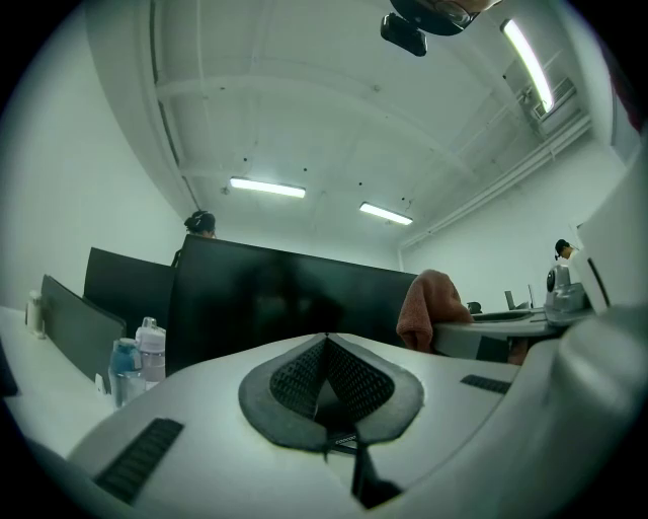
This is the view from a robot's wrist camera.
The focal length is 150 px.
1. Looking at this photo, is point 438,244 farther from the camera than point 280,124? (Y/N)
Y
2. How much distance separates the camera from point 195,180?
8.1 ft
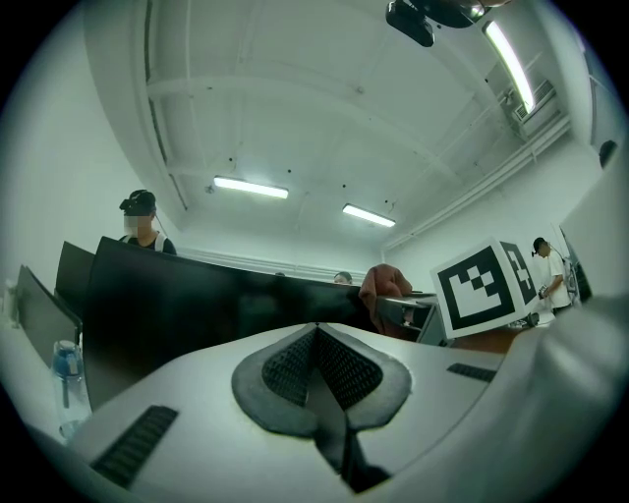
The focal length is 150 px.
3. Looking at this photo, is point 187,223 farther from the camera than point 275,129? (Y/N)
Y
4. How much distance separates the camera from point 362,190?
9.2 ft
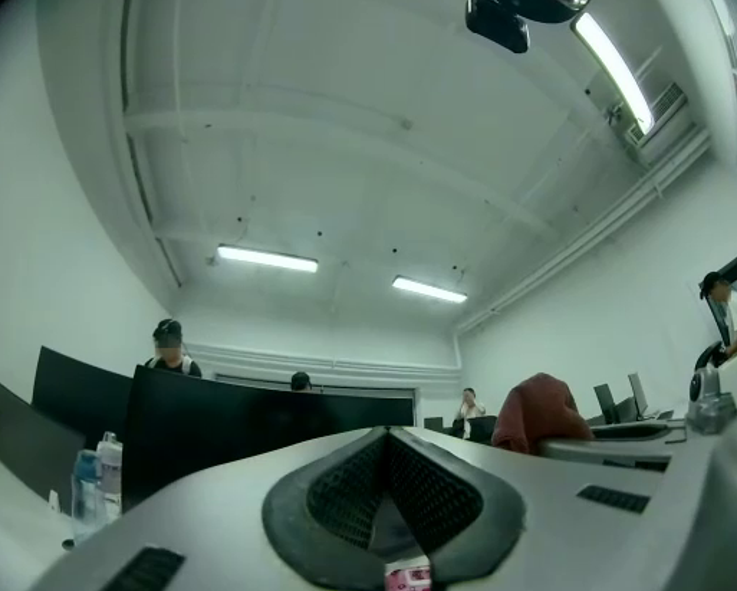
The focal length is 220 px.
5. Looking at this photo, is point 338,347 farther from the camera than point 242,191? (Y/N)
Y
6. How much distance separates the camera from point 374,411?
1.5 ft
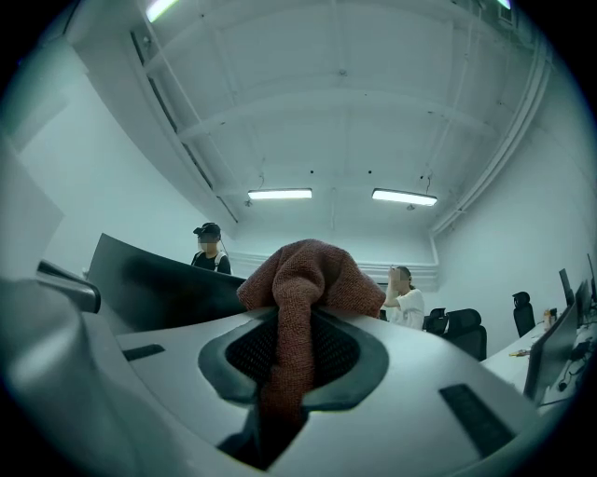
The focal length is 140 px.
7. How much distance separates the camera from point 336,185?
8.2 ft
